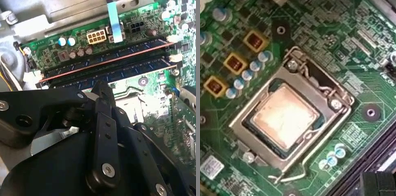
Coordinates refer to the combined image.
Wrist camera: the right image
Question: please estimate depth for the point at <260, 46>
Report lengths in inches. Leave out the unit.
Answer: 7.7

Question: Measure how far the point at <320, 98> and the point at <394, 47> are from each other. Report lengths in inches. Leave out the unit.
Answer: 2.2

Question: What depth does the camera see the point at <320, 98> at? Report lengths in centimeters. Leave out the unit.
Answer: 19.6

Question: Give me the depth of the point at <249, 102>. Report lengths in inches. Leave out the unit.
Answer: 8.0

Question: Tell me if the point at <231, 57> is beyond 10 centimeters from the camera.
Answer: Yes

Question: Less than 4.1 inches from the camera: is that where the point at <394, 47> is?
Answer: No

